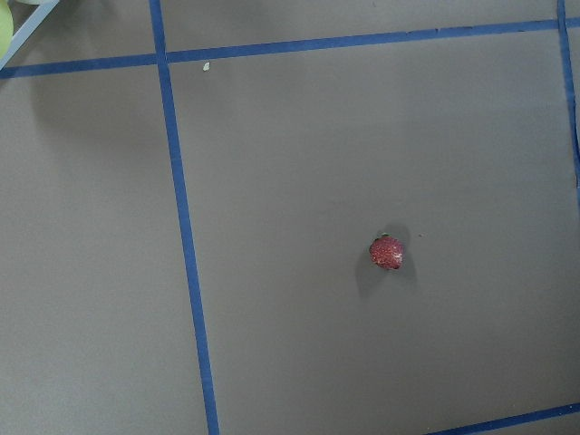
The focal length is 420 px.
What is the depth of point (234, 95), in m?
0.39
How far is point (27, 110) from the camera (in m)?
0.37
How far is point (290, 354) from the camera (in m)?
0.40
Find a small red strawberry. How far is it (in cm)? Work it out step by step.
Position in the image: (385, 249)
Edges: (372, 244), (402, 259)
Size in pixels = sqrt((402 - 372)**2 + (259 - 244)**2) = 34 px
Physical size ~ 3.0 cm
Distance = focal length * physical size / size in pixels = 420 * 3.0 / 34 = 37.1 cm
